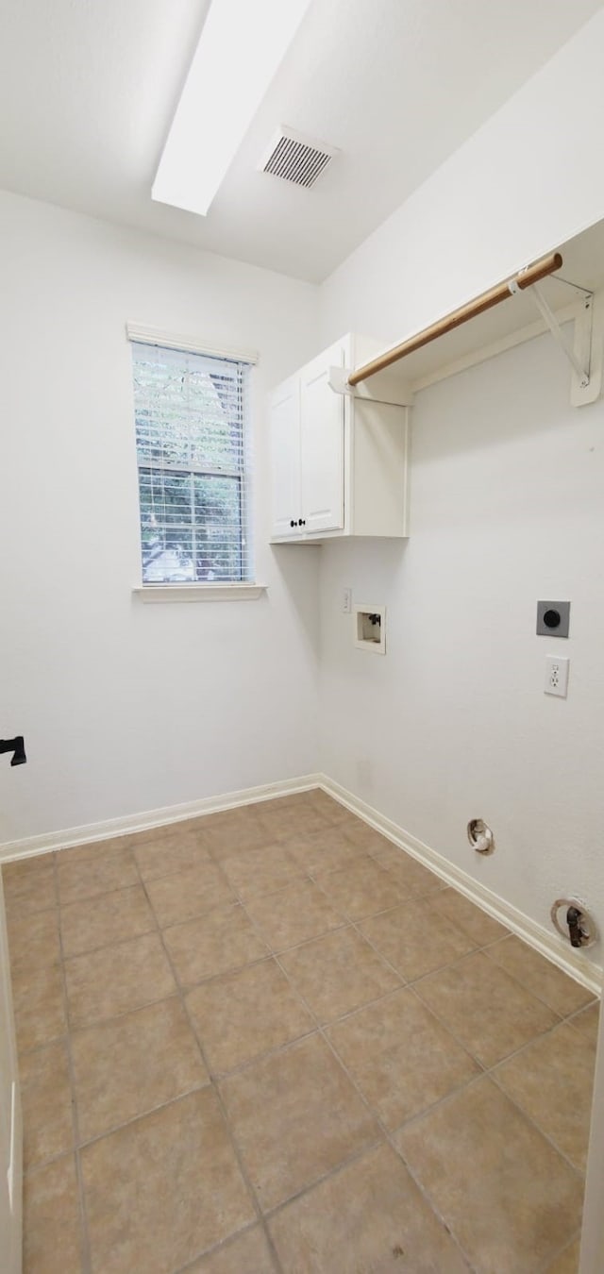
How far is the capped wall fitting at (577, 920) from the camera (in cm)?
155.2
